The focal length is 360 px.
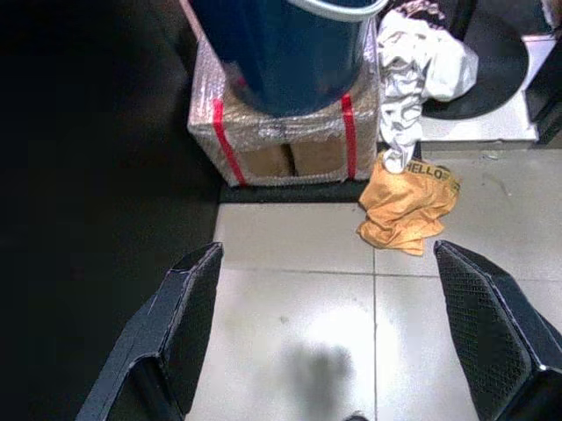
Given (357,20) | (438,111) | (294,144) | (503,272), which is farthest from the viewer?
(438,111)

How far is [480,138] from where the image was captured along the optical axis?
76.2 centimetres

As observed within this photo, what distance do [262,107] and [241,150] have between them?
102 millimetres

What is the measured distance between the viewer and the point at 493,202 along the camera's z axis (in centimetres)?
75.0

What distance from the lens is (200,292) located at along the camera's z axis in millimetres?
90

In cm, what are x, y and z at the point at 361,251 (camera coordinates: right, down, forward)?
(16.6, 8.3, 75.6)

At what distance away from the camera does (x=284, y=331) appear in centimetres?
71.5

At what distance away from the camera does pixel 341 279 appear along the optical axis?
739 millimetres

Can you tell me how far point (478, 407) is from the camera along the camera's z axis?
8.2cm

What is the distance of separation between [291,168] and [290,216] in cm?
12.6

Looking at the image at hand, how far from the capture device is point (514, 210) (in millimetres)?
736

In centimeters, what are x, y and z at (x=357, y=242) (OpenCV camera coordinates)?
(16.0, 6.5, 76.4)

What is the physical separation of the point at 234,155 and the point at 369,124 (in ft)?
0.831

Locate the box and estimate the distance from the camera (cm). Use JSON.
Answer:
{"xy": [281, 146], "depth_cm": 64.1}

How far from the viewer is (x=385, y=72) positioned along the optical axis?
2.452 feet

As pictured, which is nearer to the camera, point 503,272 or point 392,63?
point 503,272

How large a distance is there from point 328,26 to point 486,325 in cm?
43.5

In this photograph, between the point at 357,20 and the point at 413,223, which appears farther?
the point at 413,223
